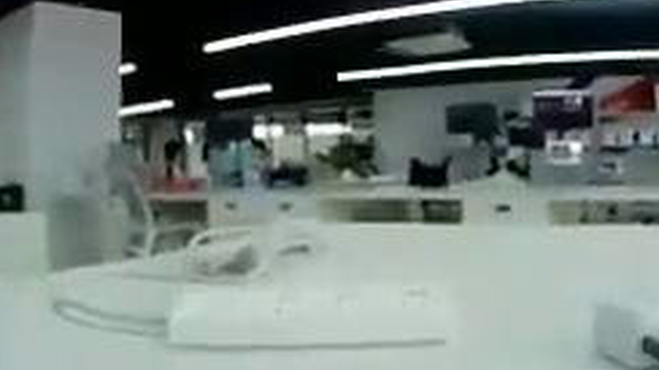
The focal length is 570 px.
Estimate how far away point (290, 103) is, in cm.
529.5
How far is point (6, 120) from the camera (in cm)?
411.6
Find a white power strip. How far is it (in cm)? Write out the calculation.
Position in the image: (252, 314)
Endpoints: (171, 315), (455, 315)
Span in the image = 455 - 171 = 284 px
Real span ≈ 20.5 cm
Distance from the camera = focal length × real span / span in the image = 570 × 20.5 / 284 = 41.1 cm
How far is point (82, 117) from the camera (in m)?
4.340
